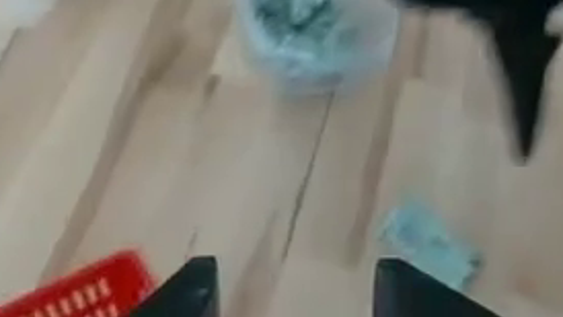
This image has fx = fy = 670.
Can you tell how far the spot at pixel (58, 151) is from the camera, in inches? About 16.6 inches.
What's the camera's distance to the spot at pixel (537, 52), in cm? About 31.6 centimeters.
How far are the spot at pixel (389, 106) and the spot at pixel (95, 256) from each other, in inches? About 8.7 inches.
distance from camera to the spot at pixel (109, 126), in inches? About 17.1 inches.
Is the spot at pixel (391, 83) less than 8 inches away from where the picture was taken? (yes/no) No.
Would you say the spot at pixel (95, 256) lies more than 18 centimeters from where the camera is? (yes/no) Yes.
